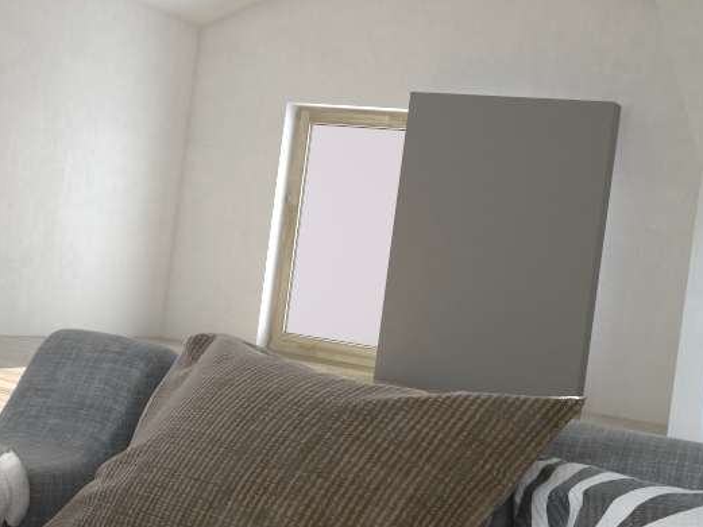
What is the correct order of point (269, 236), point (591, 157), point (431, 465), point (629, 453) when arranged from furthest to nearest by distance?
point (269, 236), point (591, 157), point (629, 453), point (431, 465)

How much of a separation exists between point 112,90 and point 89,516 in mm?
8681

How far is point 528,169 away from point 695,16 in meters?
2.79

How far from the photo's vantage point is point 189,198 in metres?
10.6

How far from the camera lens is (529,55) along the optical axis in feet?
30.2

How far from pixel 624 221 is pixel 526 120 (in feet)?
3.37

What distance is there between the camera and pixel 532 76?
9.19 meters

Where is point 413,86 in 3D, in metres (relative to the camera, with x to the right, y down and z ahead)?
(0.50, -1.42, 9.63)

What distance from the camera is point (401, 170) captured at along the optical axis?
929 centimetres

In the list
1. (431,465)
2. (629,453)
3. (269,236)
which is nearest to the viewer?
(431,465)

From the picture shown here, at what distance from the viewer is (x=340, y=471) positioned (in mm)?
1188

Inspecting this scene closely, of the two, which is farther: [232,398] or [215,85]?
[215,85]

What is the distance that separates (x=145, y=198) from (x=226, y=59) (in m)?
1.43

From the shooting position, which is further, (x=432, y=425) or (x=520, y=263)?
(x=520, y=263)

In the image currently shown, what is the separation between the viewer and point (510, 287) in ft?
29.0

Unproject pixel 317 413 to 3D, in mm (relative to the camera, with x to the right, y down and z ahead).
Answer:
(-35, 157, 1253)

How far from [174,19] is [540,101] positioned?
11.0ft

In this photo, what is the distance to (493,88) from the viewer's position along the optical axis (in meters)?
9.33

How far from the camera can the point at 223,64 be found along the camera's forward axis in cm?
1048

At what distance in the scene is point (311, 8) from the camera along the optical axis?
33.2 ft

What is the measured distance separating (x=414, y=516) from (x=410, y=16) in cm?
882

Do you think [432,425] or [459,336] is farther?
[459,336]

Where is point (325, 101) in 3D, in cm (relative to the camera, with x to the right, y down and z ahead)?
(-21, -135, 999)
